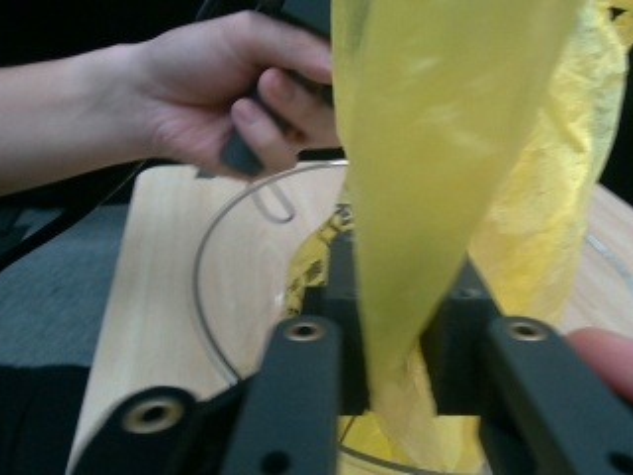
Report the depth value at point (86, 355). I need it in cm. Roughly 106.8 cm from the viewpoint.
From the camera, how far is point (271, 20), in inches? About 8.1 in from the camera.
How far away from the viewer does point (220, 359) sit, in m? The camera is 0.313 m from point (220, 359).
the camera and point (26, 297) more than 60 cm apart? Yes.
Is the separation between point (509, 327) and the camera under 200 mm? Yes.
